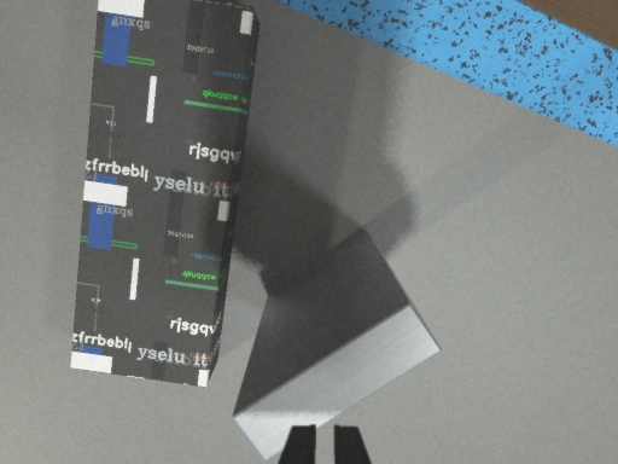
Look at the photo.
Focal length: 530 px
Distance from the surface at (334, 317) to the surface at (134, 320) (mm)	151 millimeters
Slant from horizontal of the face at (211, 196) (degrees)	0°
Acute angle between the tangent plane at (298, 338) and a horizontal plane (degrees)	90°
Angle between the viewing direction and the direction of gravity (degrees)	10°
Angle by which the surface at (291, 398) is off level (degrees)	0°
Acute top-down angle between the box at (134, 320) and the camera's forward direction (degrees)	6°
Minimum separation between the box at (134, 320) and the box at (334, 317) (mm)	29 millimeters
